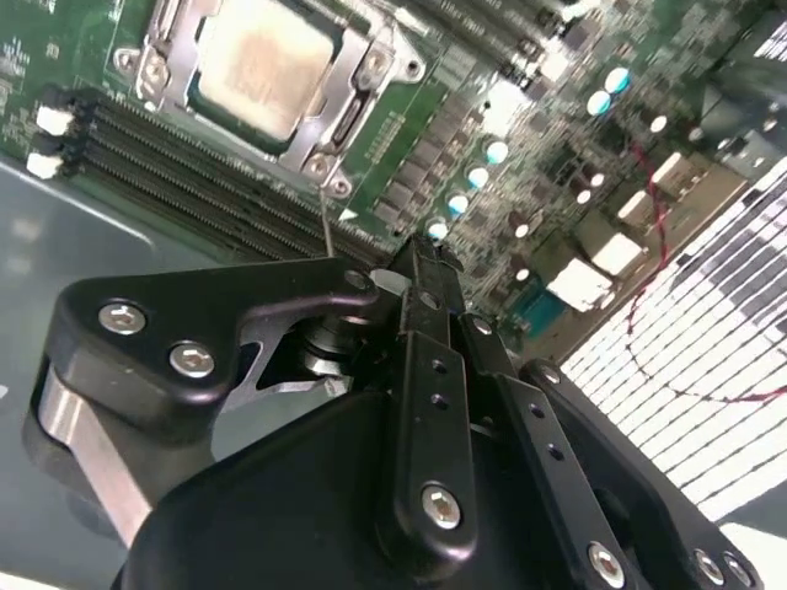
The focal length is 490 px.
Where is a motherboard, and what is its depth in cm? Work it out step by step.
Location: (507, 129)
Edges: (37, 176), (750, 176)
Apparent size = 750 - 37 = 713 px
True size: about 26.6 cm
Distance = focal length * true size / apparent size = 490 * 26.6 / 713 = 18.3 cm
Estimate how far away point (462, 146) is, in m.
0.198
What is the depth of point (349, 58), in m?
0.176
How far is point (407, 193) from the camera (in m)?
0.202
